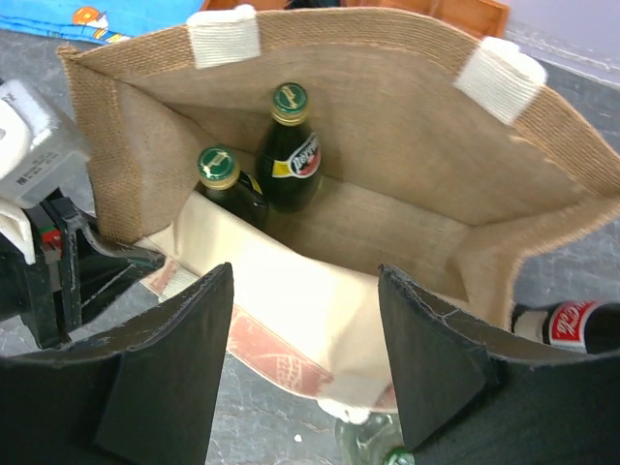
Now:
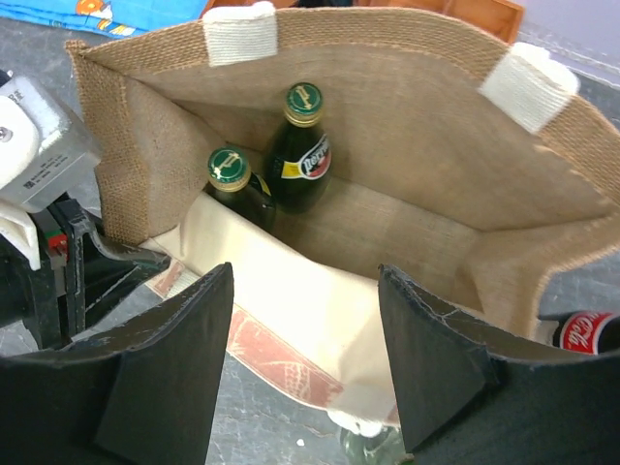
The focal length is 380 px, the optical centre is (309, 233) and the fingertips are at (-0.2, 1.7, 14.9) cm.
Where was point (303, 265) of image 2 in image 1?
[297, 263]
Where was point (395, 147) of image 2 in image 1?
[384, 145]
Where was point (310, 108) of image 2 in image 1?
[296, 107]
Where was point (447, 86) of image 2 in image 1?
[426, 82]
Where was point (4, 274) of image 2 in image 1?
[1, 270]
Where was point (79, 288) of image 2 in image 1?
[74, 283]
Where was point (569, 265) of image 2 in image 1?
[542, 250]
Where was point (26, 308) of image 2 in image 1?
[23, 303]
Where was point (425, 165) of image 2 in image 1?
[414, 161]
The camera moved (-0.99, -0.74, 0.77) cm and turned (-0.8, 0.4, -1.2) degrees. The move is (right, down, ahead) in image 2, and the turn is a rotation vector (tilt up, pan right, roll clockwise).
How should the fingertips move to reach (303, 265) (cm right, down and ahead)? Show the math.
Same point in image 1: (297, 263)
Lens distortion: small
Corrected for the turn = (297, 263) rotated by (0.8, -0.4, 1.2) degrees = (294, 257)
Shift in x = 294 − 303 = -9 px, too small to triangulate
Depth ≈ 26.4 cm
Right of the camera = (x − centre x) × depth / focal length = (303 − 309) × 26.4 / 380 = -0.4 cm
Down from the camera = (y − centre y) × depth / focal length = (265 − 233) × 26.4 / 380 = 2.2 cm
From the fingertips = (right, down, depth) − fingertips = (-0.4, 2.2, 26.4) − (-0.2, 1.7, 14.9) = (-0.2, 0.5, 11.5) cm
Between the fingers? no
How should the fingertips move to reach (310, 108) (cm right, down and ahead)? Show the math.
Same point in image 1: (296, 107)
Lens distortion: small
Corrected for the turn = (296, 107) rotated by (0.8, -0.4, 1.2) degrees = (296, 101)
Shift in x = 296 − 310 = -14 px
Pixels from centre = 296 − 309 = -13 px
Depth = (focal length × move right − pixels from centre × move ahead) / shift = (380 × (-0.99) − (-13) × 0.77) / (-14) = (-376.2 − (-10.01)) / (-14) = -366.19 / (-14) = 26.2 cm
Right of the camera = (x − centre x) × depth / focal length = (310 − 309) × 26.2 / 380 = 0.1 cm
Down from the camera = (y − centre y) × depth / focal length = (108 − 233) × 26.2 / 380 = -8.6 cm
From the fingertips = (right, down, depth) − fingertips = (0.1, -8.6, 26.2) − (-0.2, 1.7, 14.9) = (0.3, -10.3, 11.3) cm
Between the fingers? no
